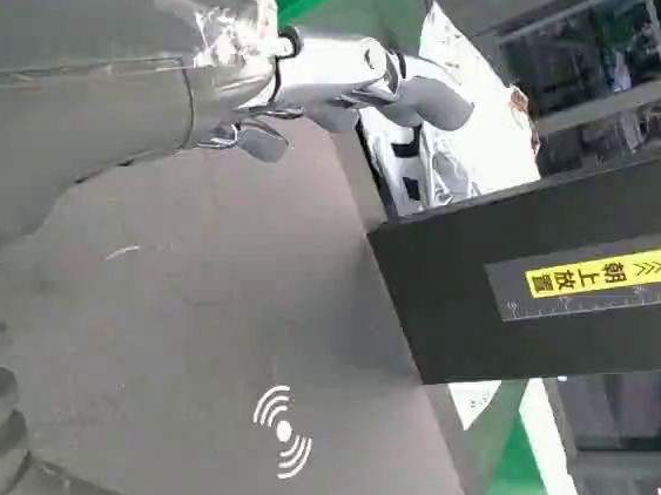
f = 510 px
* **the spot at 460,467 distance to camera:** 46.2 cm.
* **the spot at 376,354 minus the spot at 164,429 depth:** 15.3 cm.
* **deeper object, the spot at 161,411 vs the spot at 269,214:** The spot at 269,214.
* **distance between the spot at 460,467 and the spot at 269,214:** 30.6 cm.
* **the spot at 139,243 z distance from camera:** 25.1 cm.
